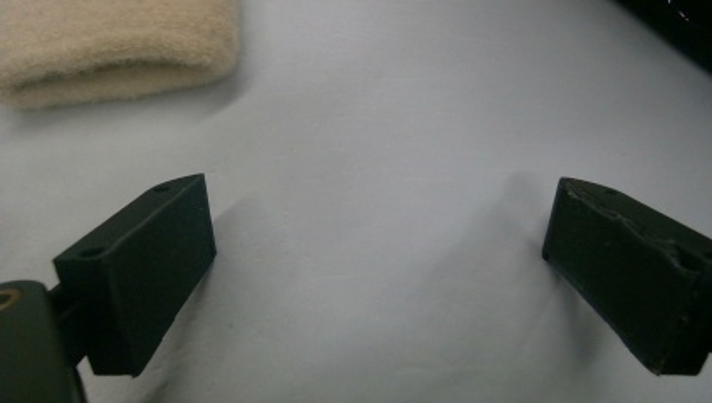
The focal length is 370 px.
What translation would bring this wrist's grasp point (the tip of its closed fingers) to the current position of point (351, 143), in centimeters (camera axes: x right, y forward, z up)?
(-1.1, 0.2, 2.0)

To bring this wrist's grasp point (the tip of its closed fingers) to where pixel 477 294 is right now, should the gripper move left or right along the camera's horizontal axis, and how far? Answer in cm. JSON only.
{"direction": "right", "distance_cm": 2.2}

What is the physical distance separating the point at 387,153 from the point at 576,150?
0.06 meters

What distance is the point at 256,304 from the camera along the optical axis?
0.305 ft

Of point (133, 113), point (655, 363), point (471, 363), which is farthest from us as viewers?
point (133, 113)

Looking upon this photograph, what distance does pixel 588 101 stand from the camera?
123mm

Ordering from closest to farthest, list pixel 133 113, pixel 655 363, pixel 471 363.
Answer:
pixel 655 363 < pixel 471 363 < pixel 133 113

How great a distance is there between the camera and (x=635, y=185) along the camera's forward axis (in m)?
0.11

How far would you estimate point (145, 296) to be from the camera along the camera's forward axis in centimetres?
6.5

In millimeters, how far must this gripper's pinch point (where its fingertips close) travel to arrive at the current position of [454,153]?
27

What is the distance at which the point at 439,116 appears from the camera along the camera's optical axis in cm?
11.9

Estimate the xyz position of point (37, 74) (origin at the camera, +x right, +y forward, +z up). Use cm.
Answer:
(-9.0, 10.3, 3.6)

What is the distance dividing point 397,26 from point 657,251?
0.362 ft

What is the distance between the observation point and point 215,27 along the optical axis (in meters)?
0.11

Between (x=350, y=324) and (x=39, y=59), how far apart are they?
0.11 meters

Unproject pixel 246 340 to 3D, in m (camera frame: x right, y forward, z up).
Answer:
(-0.027, 0.089, -0.034)

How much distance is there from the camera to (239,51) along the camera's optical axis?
128 mm

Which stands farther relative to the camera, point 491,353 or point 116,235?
point 491,353

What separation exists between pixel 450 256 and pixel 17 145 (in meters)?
0.13

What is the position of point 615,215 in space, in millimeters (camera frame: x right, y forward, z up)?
(50, 69, -3)

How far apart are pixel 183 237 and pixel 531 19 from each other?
143 mm

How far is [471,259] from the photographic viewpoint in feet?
0.33

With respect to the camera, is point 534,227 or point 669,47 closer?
point 534,227

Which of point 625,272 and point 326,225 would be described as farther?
point 326,225

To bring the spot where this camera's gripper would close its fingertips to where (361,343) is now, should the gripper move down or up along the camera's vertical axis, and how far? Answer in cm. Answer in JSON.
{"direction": "down", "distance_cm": 3.3}

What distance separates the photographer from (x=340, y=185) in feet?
0.35

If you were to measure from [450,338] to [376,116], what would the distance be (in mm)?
69
